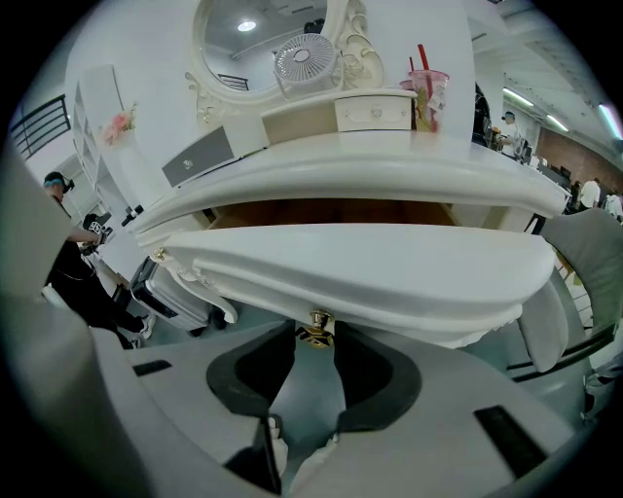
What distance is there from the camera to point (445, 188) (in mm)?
74

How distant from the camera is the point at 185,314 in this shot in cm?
57.4

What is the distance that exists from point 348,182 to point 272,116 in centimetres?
37.9

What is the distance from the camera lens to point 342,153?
0.09m

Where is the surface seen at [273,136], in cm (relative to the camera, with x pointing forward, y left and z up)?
(34.3, 11.4, 31.6)

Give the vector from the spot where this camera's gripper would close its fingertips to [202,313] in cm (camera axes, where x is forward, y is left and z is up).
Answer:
(56.2, 61.3, -30.5)

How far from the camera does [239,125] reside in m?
0.21

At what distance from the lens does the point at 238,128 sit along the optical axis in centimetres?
20.7

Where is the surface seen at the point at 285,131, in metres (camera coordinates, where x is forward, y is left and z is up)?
(0.334, 0.077, 0.323)

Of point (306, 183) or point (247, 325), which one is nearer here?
point (306, 183)

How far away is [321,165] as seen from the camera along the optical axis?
9.4 cm

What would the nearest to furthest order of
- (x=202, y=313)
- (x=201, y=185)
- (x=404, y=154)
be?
1. (x=404, y=154)
2. (x=201, y=185)
3. (x=202, y=313)

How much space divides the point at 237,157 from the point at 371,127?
0.943 feet

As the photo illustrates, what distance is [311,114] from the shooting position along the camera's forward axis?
285mm

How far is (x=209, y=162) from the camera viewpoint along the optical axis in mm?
224

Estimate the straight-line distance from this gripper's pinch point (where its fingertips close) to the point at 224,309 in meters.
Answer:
0.83

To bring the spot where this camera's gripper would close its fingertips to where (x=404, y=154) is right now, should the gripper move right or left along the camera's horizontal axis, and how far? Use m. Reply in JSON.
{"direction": "right", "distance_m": 0.066}

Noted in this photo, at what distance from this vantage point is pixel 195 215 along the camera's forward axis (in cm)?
18.6

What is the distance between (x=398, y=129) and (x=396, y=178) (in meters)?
0.31

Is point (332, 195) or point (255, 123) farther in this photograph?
point (255, 123)

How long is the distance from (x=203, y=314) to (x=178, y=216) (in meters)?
0.75

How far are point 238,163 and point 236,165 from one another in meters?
0.01

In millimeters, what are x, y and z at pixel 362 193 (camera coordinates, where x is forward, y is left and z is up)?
(97, -34, 40)

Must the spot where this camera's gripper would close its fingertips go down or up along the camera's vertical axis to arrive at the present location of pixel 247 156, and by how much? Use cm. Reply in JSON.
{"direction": "up", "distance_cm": 23.5}

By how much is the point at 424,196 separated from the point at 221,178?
0.19m

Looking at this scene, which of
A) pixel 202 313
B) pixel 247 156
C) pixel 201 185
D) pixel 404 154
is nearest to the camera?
pixel 404 154

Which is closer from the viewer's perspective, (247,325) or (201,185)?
(201,185)
